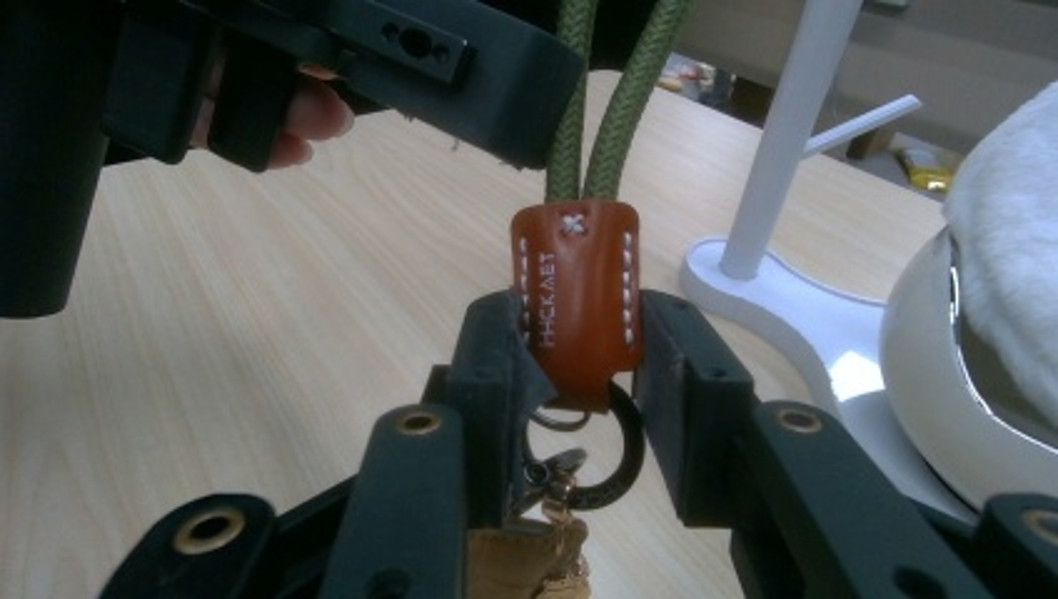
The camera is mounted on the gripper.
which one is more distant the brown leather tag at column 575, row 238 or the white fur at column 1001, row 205 white fur
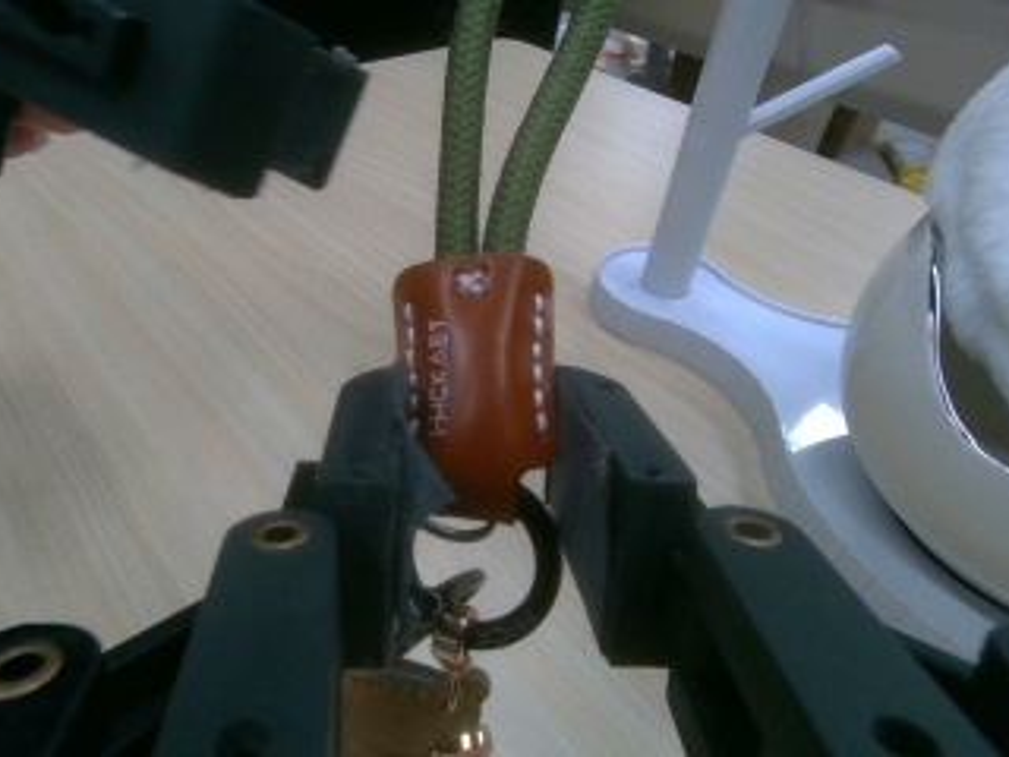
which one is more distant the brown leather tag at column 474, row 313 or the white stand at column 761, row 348 white stand
